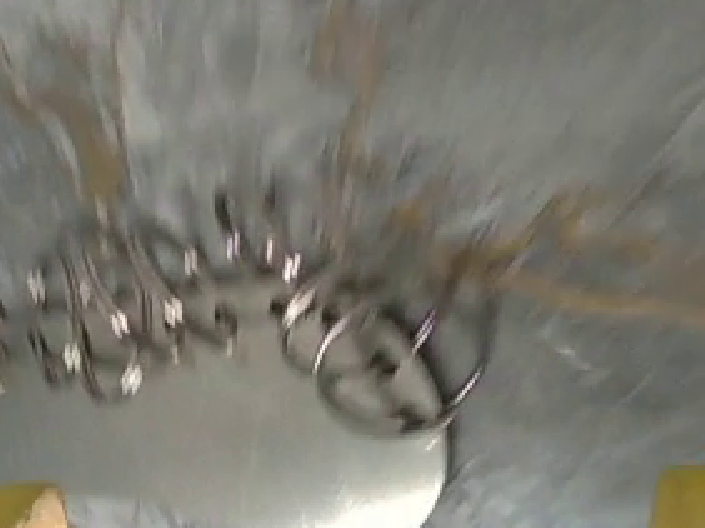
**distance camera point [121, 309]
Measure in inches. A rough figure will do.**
Somewhere near 6 in.

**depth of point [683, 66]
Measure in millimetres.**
About 114 mm from the camera.

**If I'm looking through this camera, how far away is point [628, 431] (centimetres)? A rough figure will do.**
Its depth is about 13 cm.

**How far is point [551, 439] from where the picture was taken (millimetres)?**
135 mm.

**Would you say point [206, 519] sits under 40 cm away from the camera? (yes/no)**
Yes.

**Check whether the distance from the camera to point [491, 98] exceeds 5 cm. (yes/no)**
Yes.

